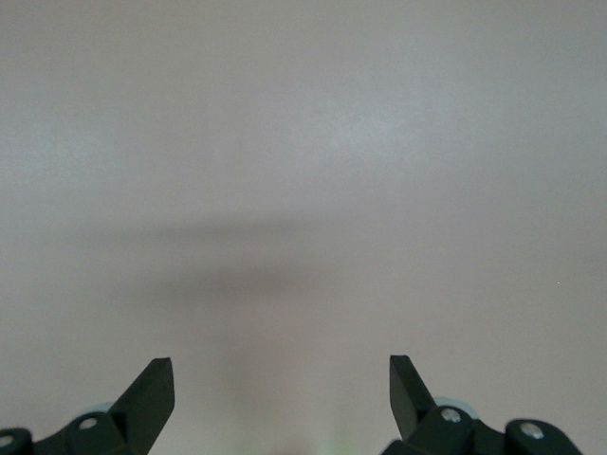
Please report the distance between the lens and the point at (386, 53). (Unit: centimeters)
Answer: about 57.0 centimeters
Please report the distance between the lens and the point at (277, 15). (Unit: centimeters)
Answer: about 56.6 centimeters
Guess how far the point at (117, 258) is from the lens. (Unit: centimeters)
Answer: about 63.8 centimeters
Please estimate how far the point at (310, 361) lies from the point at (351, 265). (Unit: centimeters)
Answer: about 19.2 centimeters
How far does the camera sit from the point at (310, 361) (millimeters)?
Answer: about 659 millimeters
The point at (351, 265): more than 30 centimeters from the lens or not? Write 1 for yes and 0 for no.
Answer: 1
